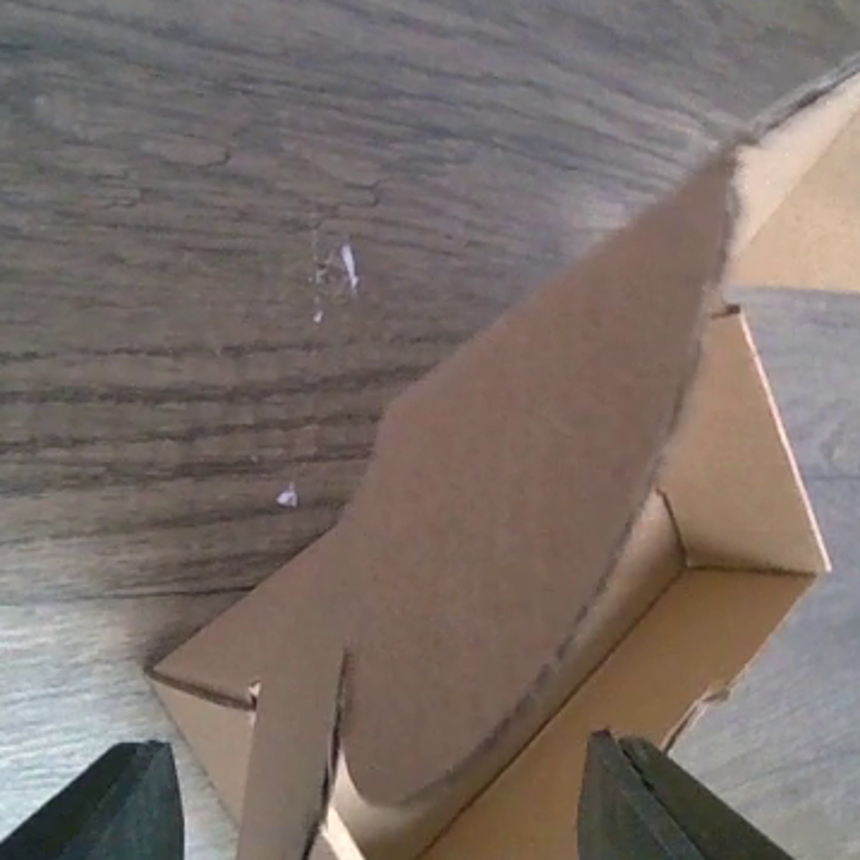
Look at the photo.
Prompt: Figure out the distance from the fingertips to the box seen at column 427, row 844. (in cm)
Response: Looks like 17 cm.

